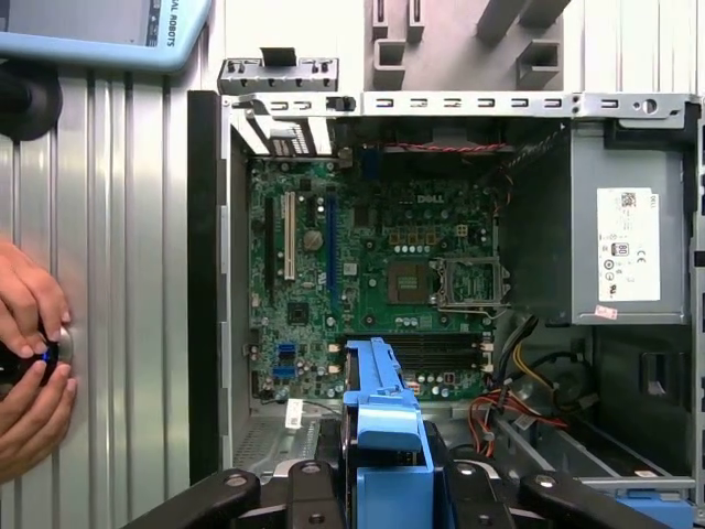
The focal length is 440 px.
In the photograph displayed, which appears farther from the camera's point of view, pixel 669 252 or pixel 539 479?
pixel 669 252

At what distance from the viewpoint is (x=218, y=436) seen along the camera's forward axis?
0.931 feet

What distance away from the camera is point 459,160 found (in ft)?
1.153

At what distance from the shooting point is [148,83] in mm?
454

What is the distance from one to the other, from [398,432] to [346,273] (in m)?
0.323

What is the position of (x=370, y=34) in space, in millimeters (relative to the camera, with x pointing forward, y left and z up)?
(439, -18, 239)

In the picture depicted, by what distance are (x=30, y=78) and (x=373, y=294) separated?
16.37 inches

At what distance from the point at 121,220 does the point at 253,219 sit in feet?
0.477

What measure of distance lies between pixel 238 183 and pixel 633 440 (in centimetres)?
42.3

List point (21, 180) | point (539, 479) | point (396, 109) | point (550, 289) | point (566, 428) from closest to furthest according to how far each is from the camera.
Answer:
point (539, 479) < point (396, 109) < point (550, 289) < point (566, 428) < point (21, 180)

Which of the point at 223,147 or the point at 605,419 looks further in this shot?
the point at 605,419

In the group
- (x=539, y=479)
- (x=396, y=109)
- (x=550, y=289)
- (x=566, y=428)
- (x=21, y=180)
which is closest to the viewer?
(x=539, y=479)

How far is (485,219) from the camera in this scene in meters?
0.437

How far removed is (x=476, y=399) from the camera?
42.0cm

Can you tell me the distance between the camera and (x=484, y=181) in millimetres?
436

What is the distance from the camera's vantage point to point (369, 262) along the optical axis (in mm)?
437

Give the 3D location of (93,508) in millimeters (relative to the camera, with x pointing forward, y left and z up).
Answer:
(459, 277, -254)

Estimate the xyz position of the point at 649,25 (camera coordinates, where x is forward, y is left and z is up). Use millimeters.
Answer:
(458, -315, 260)

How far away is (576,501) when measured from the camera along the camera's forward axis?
9.6cm

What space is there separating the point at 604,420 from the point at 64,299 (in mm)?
559

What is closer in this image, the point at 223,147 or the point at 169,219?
the point at 223,147

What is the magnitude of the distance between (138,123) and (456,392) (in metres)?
0.431

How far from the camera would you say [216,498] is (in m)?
0.095
